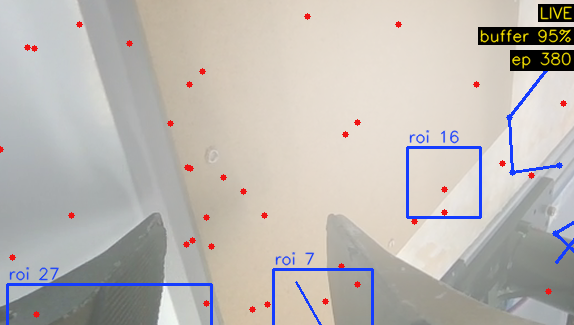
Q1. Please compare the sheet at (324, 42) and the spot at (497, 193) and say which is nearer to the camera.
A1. the sheet at (324, 42)

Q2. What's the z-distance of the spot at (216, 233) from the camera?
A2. ~6.5 inches

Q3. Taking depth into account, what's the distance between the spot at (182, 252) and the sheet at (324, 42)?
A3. ~3.8 inches

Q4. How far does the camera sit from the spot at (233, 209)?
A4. ~6.6 inches

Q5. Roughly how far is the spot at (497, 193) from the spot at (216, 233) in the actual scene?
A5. ~13.3 inches

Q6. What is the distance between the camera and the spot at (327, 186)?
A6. ~8.4 inches

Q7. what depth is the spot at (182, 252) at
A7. ~7.1 inches

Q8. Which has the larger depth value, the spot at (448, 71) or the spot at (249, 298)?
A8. the spot at (448, 71)

